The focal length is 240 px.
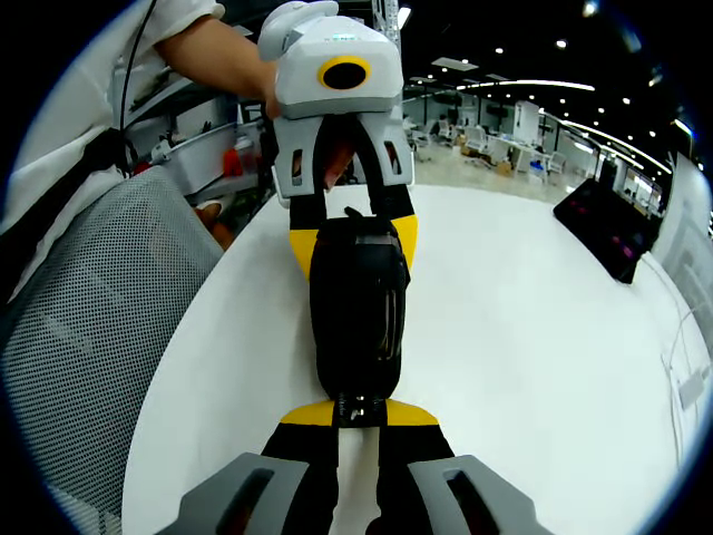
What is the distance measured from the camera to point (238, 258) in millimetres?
242

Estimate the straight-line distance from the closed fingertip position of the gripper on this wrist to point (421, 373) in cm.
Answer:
3.8

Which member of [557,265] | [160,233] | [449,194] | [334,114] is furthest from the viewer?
[449,194]

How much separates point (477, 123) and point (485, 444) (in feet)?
18.781

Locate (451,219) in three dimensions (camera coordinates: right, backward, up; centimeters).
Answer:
(12.7, -30.0, 8.9)

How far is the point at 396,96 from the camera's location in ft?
0.354

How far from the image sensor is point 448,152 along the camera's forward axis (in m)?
3.762

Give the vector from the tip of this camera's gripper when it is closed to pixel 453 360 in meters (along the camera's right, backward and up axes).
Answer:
(0.060, -0.019, 0.010)

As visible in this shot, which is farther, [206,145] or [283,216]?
[206,145]

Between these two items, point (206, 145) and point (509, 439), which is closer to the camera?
point (509, 439)

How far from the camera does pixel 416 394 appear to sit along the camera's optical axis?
0.129 metres

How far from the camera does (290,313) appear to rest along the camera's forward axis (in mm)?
179

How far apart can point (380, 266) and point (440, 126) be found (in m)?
5.333

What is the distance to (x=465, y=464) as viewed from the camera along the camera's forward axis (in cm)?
4.9

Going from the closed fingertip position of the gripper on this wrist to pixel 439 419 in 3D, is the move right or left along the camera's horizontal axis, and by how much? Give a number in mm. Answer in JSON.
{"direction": "right", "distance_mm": 42}

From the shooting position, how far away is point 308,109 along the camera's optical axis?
11.6 centimetres

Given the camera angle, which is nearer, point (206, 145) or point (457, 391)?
point (457, 391)

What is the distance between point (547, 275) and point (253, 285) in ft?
1.038

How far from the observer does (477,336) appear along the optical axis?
158 mm

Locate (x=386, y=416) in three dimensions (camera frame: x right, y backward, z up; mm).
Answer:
(11, -89, -56)

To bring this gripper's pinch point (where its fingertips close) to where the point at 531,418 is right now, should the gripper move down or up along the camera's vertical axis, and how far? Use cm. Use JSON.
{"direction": "down", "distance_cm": 2.6}

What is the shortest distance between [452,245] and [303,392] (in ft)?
0.701

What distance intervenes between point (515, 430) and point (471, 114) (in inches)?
224.91

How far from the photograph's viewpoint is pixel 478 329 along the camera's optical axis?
16.3 centimetres

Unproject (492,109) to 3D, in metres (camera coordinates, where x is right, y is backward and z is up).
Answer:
(2.868, -3.436, 3.752)

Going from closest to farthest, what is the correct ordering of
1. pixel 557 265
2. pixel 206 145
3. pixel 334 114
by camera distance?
1. pixel 334 114
2. pixel 557 265
3. pixel 206 145

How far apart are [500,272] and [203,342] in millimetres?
284
